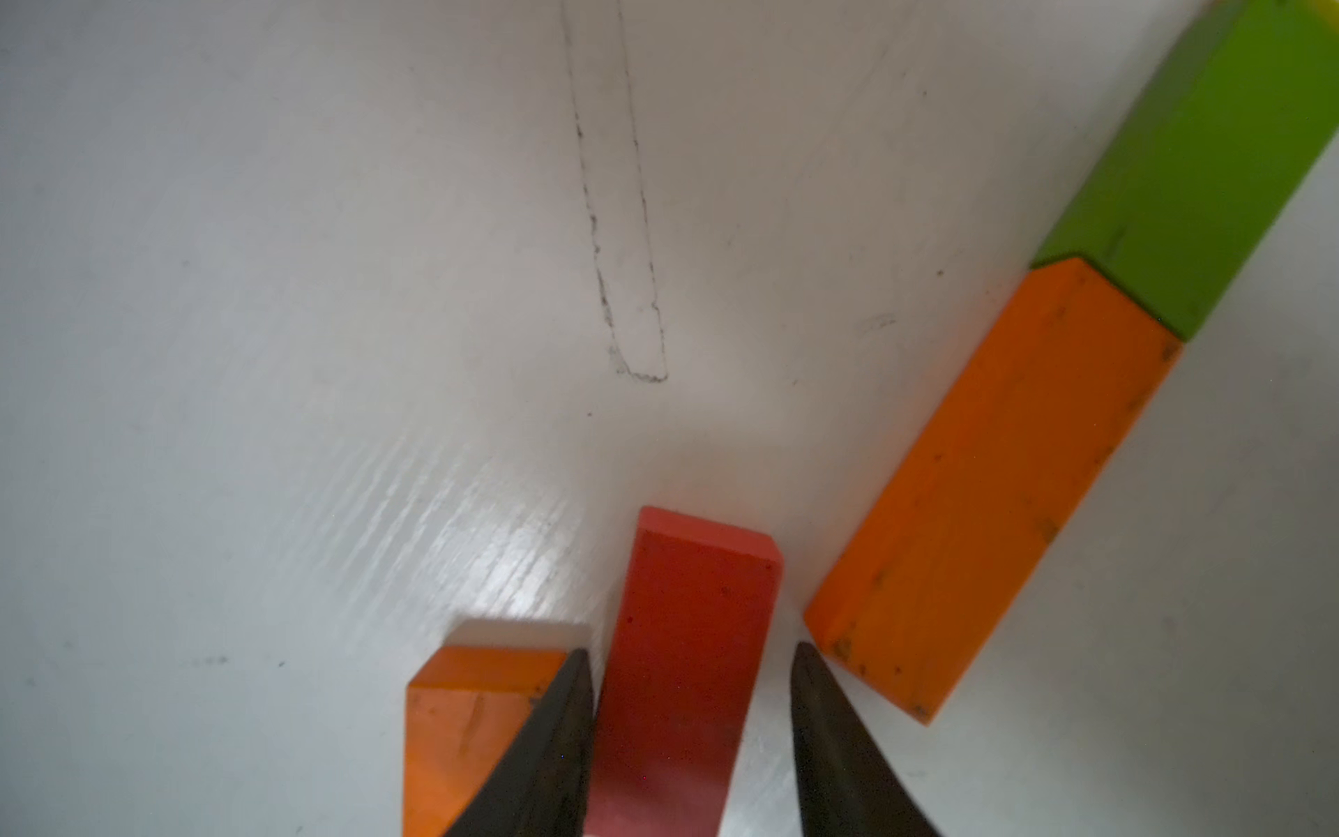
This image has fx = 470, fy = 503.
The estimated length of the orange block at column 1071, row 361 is 8 centimetres.
